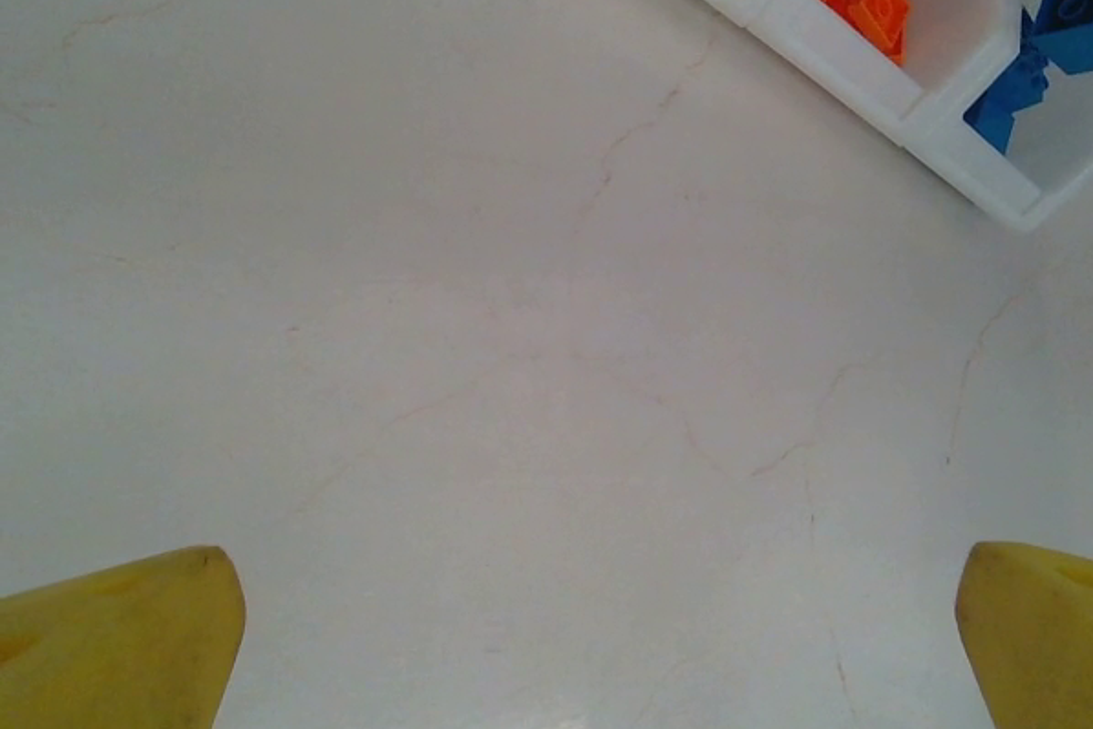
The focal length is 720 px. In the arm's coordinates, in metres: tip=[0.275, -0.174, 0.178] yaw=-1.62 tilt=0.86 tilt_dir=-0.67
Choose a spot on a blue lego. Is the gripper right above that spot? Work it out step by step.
Blue lego: pixel (1086, 33)
Going straight down, the gripper lands at: (310, 518)
Error right in the picture ≈ 0.329 m
Error up in the picture ≈ 0.224 m
Picture right, in the arm's axes = (cos(yaw), sin(yaw)) = (cos(-1.62), sin(-1.62)) = (-0.049, -0.999)
Picture up, in the arm's axes = (-sin(yaw), cos(yaw)) = (0.999, -0.049)
Move = error right · picture right + error up · picture up = 0.329 · (-0.049, -0.999) + 0.224 · (0.999, -0.049) = (0.208, -0.340) m
Goal = tip + move = (0.275, -0.174) + (0.208, -0.340) = (0.483, -0.514) m
Length of the move = √(0.208² + (-0.340)²) = 0.399 m
Lined up (within 0.02 m)? 0.399 ≥ 0.02, so no
